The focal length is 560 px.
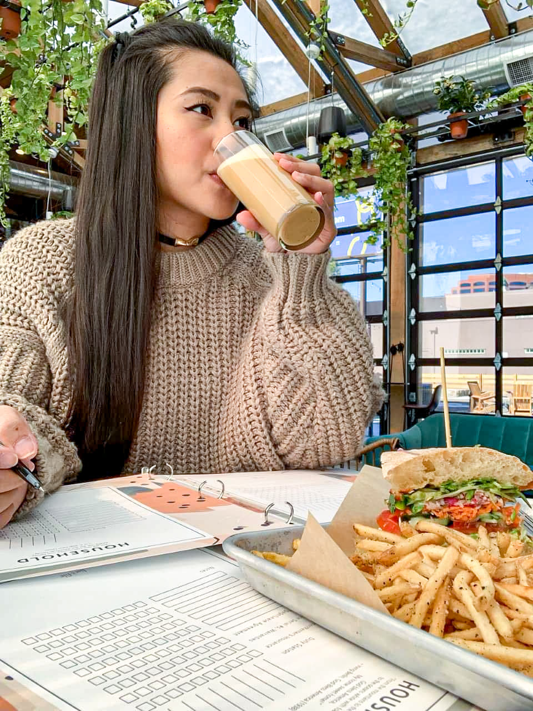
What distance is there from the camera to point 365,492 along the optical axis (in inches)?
29.9

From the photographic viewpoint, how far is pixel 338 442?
1258 millimetres

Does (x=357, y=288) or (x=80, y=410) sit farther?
(x=357, y=288)

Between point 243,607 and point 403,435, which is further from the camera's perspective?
point 403,435

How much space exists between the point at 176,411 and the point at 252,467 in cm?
23

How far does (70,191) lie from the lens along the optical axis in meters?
6.03

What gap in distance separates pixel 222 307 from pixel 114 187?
15.4 inches

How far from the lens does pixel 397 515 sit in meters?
0.73

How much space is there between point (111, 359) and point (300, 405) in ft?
1.44

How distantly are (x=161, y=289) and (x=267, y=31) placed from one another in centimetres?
565

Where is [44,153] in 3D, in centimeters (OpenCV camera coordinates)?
(-101, -92, 255)

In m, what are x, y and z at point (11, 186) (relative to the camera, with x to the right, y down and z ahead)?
(-2.91, -1.93, 6.42)

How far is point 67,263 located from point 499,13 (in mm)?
5900

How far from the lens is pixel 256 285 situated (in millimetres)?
1527

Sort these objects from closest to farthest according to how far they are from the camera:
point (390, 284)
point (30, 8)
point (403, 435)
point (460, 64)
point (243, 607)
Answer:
1. point (243, 607)
2. point (30, 8)
3. point (403, 435)
4. point (460, 64)
5. point (390, 284)

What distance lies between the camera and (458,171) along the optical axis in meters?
6.97

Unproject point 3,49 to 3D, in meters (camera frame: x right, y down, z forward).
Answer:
(-0.86, -1.00, 1.83)

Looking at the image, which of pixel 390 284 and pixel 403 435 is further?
pixel 390 284

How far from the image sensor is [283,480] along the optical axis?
1.13 meters

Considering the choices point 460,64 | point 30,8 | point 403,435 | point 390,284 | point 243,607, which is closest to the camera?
point 243,607

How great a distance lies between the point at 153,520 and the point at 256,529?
0.14 meters

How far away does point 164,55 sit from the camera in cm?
135

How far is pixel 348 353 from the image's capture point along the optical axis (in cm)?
125
